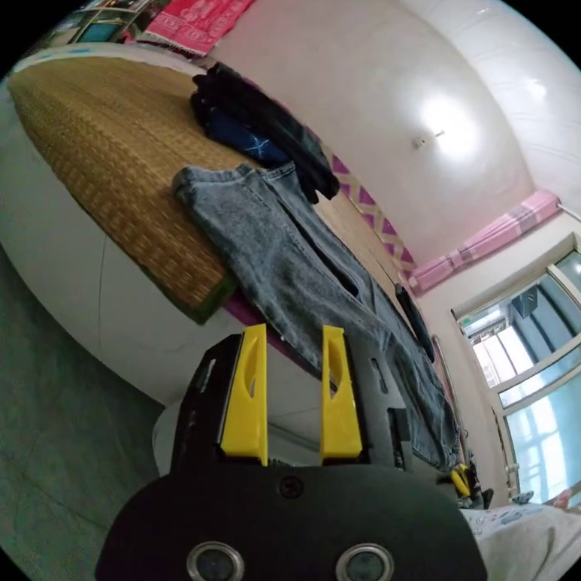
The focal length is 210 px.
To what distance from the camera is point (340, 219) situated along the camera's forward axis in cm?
83.7

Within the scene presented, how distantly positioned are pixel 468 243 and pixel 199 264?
2.567m

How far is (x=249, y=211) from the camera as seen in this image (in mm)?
234

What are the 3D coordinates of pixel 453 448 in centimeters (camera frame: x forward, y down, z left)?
(49.6, 56.7, -62.0)

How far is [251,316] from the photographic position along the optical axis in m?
0.194

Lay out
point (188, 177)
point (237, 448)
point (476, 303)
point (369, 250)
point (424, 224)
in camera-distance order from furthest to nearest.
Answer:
point (424, 224) → point (476, 303) → point (369, 250) → point (188, 177) → point (237, 448)

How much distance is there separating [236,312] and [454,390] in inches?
66.96

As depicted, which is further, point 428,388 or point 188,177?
point 428,388

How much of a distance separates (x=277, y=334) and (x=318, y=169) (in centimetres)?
47.5

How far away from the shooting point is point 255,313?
0.194 m

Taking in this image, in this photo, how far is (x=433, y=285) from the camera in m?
2.016

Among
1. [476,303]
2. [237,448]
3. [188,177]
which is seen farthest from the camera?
[476,303]

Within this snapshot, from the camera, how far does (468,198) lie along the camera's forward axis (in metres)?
1.718

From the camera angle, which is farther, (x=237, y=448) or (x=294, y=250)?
(x=294, y=250)

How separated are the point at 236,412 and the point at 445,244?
274.0cm

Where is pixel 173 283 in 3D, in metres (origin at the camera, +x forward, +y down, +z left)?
(0.165, -0.008, 0.098)

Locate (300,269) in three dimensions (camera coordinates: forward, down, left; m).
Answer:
(0.283, -0.028, -0.013)

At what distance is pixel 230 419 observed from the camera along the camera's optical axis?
0.211 feet

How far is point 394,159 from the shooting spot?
1769 mm

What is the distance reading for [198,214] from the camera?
15.8 centimetres

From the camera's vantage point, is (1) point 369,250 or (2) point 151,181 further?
(1) point 369,250

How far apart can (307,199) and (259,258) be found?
0.411 meters

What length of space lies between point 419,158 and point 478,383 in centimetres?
209.8
